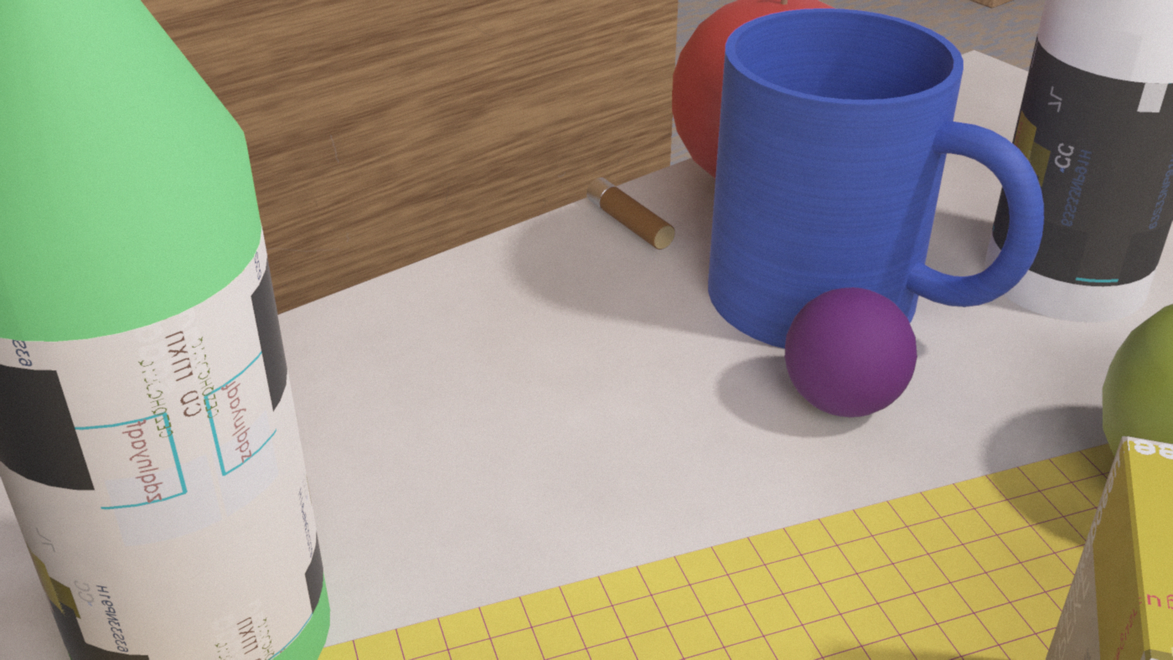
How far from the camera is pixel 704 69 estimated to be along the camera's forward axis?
0.456 metres

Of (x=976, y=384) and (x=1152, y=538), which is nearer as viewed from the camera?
(x=1152, y=538)

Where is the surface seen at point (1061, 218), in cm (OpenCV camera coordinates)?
(15.7, -3.7, 40.5)

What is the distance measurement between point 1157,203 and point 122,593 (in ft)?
1.084

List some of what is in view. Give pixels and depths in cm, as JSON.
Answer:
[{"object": "mug", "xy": [847, 169], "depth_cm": 36.7}]

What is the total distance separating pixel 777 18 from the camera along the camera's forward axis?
0.408m

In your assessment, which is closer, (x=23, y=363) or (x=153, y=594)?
(x=23, y=363)

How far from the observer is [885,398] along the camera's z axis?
0.363 meters

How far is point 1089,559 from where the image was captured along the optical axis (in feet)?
0.893

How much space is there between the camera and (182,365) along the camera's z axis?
9.11 inches

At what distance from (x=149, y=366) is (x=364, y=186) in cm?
49.8

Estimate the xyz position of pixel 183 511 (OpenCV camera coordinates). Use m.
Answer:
(-0.082, 0.037, 0.249)

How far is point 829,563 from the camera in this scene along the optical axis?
13.06 inches

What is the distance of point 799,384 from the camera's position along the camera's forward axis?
370 mm

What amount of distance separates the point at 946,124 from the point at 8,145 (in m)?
0.267

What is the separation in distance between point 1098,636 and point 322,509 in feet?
0.673

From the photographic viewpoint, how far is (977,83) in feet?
1.900

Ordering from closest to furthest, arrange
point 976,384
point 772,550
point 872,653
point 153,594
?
point 153,594
point 872,653
point 772,550
point 976,384
